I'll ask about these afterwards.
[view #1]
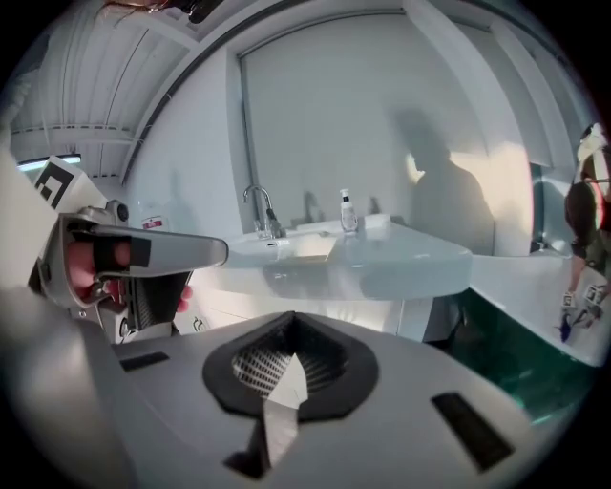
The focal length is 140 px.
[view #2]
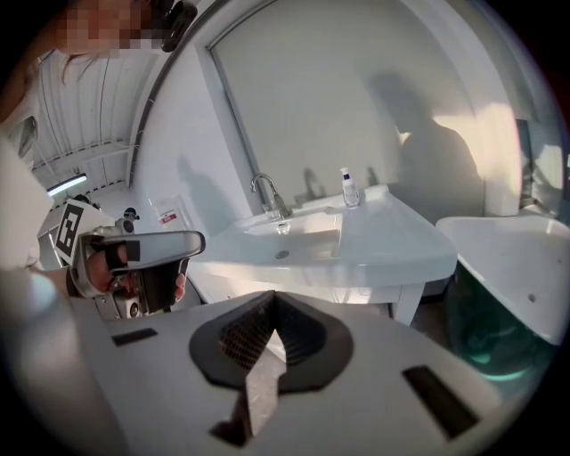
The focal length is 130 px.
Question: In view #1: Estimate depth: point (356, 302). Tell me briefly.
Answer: Depth: 200 millimeters.

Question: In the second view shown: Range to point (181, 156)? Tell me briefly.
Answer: About 1004 millimeters.

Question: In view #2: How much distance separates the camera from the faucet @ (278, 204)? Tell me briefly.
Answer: About 664 millimeters.

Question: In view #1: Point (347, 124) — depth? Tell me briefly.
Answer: Maybe 626 millimeters.

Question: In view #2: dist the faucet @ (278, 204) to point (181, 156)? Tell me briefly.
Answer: Around 1123 millimeters.

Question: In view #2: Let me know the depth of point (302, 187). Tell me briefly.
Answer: 806 millimeters.

